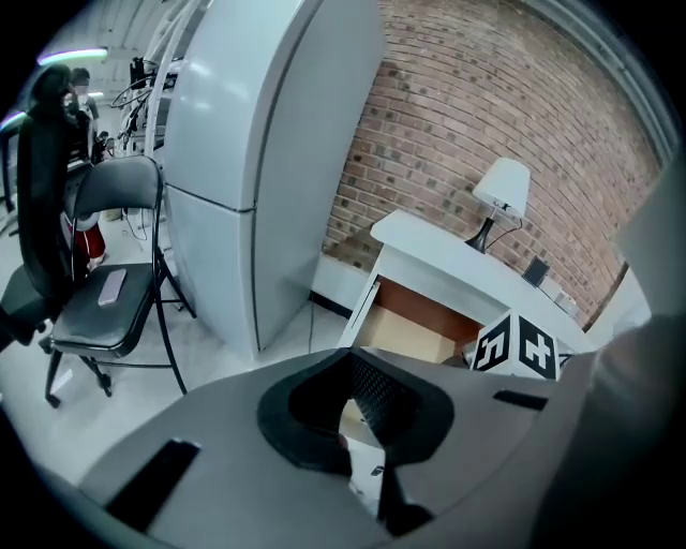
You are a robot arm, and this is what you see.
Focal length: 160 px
how far away is the surface at (366,268) from the camera in this shot
(in inches) Leave out the unit.
36.0
The surface at (219,226) is how far from the camera, in inches? Leave out the unit.
12.5
The surface at (472,335) — depth, in inches? Leave out the unit.
12.2
Which one is closer to the lens, the surface at (236,209) or the surface at (315,225), in this image?
surface at (236,209)
Is the surface at (197,222) nearer the camera than the surface at (369,246) is? Reply YES or NO.
YES.
What distance is there between the surface at (236,209) and the surface at (315,225), in inches? Leave out the unit.
16.6
